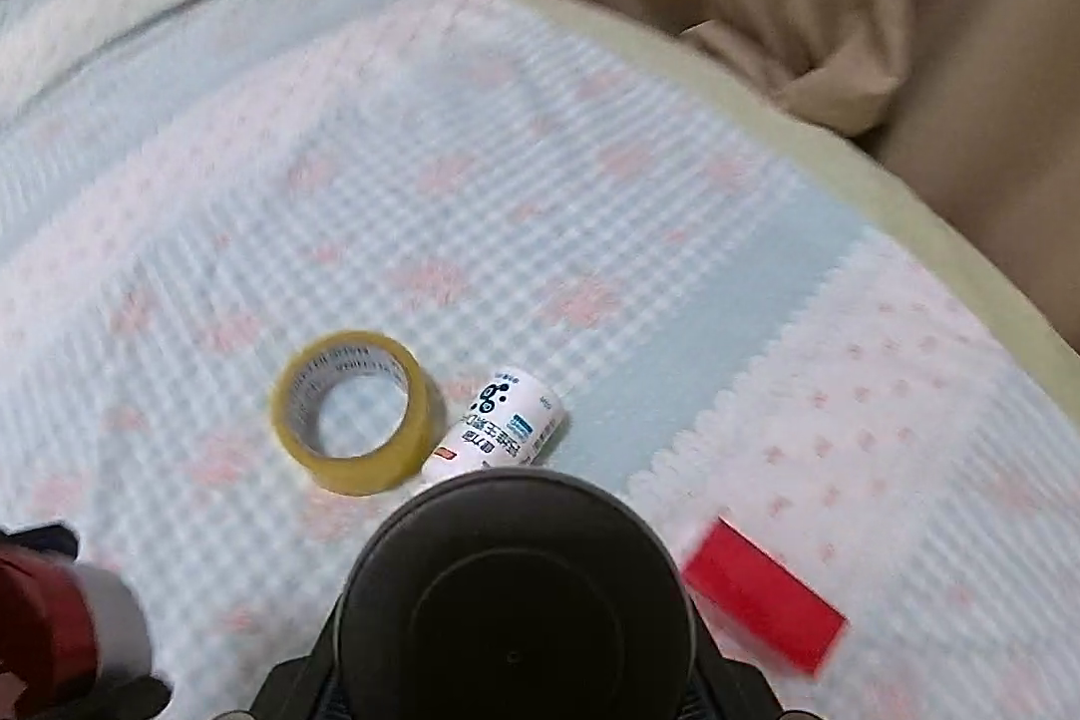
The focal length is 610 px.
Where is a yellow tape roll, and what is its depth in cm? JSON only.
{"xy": [347, 354], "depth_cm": 37.1}
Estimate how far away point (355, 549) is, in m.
0.347
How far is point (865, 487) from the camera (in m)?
0.364
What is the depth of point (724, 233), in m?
0.443
